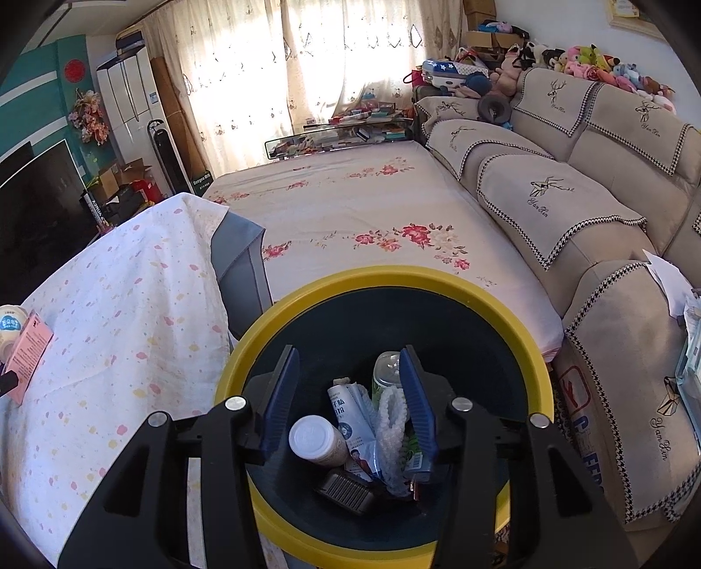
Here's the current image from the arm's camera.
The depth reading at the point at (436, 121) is 1.50 m.
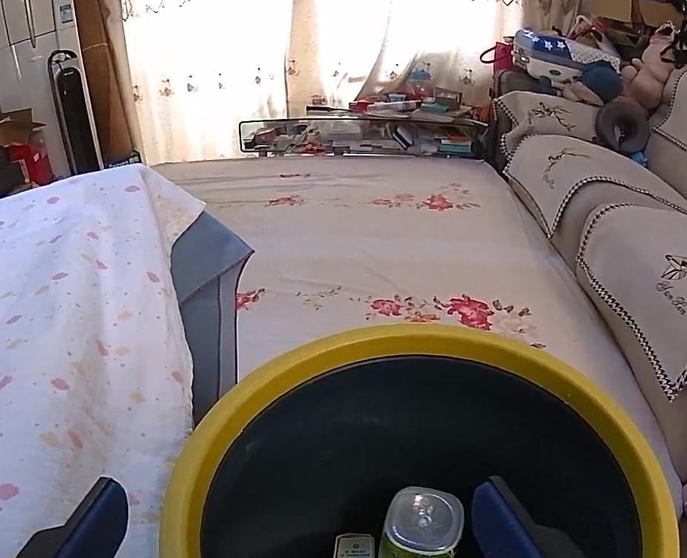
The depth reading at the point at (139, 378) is 0.23 m.
